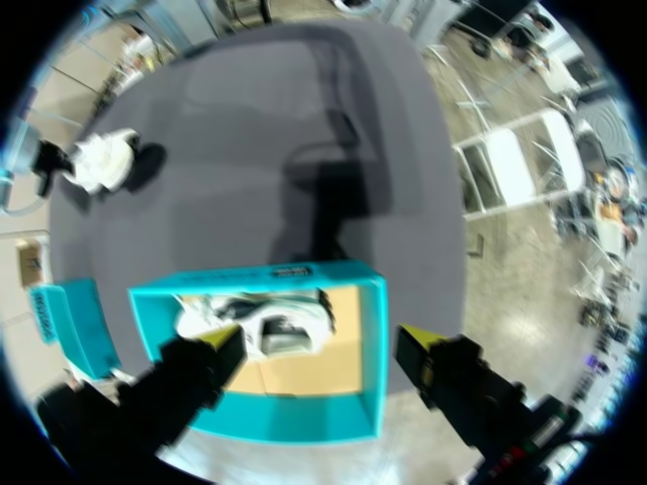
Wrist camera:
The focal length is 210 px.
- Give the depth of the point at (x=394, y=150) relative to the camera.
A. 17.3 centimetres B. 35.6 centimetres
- B
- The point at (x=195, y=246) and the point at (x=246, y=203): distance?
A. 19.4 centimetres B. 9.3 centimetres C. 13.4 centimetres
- C
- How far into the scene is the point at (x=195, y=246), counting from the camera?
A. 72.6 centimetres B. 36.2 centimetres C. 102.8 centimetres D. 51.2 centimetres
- B
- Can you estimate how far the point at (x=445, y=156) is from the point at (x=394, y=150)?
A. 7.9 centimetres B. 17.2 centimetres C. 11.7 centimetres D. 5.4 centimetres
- C
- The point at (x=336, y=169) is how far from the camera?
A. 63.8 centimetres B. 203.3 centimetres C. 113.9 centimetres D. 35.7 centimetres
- D
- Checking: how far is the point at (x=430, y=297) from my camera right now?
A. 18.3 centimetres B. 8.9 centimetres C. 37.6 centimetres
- C
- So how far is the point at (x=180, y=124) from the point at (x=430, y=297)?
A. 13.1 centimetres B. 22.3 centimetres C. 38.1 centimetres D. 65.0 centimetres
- D
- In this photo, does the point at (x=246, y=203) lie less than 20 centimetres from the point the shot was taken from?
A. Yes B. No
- B
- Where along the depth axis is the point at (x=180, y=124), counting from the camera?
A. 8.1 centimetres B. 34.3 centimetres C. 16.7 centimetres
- B
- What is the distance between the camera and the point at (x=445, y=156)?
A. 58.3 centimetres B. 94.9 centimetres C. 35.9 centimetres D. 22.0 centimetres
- C
